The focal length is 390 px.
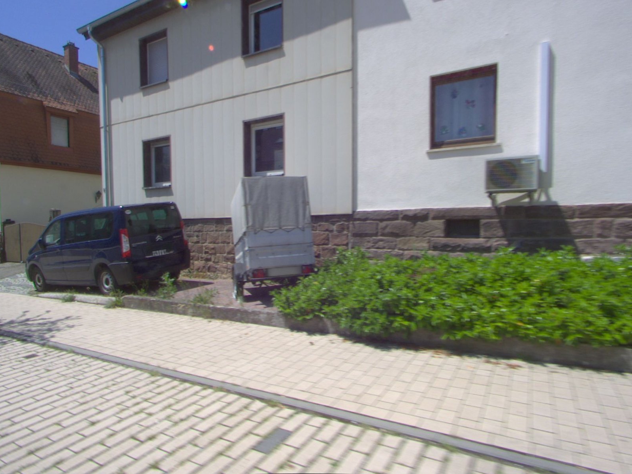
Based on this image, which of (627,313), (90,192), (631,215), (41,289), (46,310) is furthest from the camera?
(90,192)

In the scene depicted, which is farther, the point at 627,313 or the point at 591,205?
the point at 591,205

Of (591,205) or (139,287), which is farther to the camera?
(139,287)

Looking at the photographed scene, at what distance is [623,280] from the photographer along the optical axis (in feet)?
14.4

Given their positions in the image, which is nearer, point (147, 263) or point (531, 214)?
point (531, 214)

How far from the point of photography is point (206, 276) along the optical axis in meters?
9.99

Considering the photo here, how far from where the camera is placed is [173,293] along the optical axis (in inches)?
283

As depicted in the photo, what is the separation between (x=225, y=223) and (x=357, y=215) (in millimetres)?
3595

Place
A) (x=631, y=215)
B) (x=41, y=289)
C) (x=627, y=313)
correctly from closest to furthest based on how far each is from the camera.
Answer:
1. (x=627, y=313)
2. (x=631, y=215)
3. (x=41, y=289)

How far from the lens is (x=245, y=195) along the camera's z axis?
6476 mm

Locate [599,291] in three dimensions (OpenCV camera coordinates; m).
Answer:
(3.10, 0.58, 4.35)

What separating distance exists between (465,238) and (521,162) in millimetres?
1593

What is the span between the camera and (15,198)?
16308mm

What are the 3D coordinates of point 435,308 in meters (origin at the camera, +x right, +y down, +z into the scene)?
(1.42, 0.83, 4.69)

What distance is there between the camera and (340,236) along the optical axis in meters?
8.30

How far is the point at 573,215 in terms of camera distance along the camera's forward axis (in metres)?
6.32

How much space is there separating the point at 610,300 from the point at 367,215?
14.8ft

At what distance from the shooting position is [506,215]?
676cm

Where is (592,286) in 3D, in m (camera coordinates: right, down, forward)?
(3.05, 0.53, 4.39)

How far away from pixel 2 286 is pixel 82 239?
485cm

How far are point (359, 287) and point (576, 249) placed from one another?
374cm

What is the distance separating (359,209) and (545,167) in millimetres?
3310

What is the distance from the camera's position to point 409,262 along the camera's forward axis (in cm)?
682
